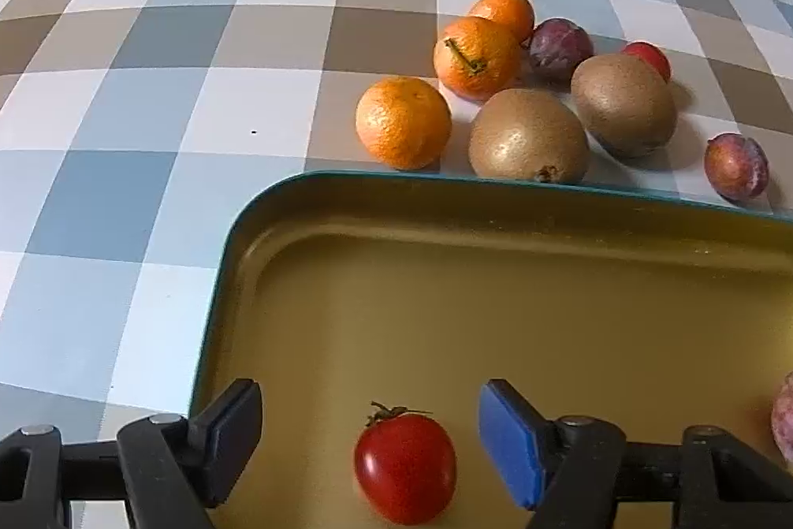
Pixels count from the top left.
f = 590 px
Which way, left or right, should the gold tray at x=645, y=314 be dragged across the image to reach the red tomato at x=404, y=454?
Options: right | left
left
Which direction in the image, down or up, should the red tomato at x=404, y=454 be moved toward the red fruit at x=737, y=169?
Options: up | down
up
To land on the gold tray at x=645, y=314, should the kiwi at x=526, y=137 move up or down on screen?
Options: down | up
down
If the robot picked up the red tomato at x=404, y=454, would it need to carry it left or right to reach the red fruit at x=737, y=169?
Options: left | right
right
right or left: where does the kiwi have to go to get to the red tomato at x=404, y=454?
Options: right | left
left
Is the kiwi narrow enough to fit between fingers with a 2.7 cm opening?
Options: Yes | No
No
